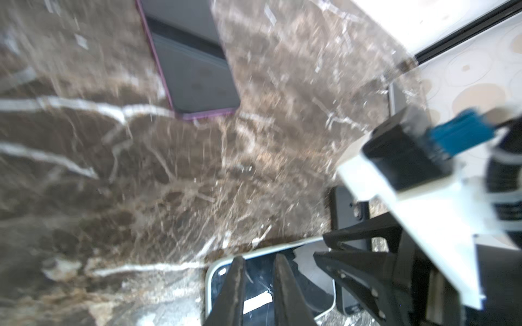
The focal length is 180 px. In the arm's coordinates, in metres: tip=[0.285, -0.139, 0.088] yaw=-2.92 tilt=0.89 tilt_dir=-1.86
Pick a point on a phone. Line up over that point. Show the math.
Phone: pixel (178, 23)
Spot straight below the gripper: (209, 248)
Error right in the image: about -0.048 m
Error up in the image: about 0.195 m
Image right, in the arm's axes = (cos(yaw), sin(yaw)) = (cos(-2.92), sin(-2.92)) = (-0.976, -0.220)
Image up, in the arm's axes = (-sin(yaw), cos(yaw)) = (0.220, -0.976)
Move = error right * image right + error up * image up = -0.048 * (-0.976, -0.220) + 0.195 * (0.220, -0.976) = (0.090, -0.180) m
New position = tip + move = (0.285, -0.139) + (0.090, -0.180) = (0.375, -0.319) m
Length of the move = sqrt(0.090^2 + (-0.180)^2) = 0.201 m
Lined up to begin with (within 0.02 m)? 0.201 >= 0.02, so no
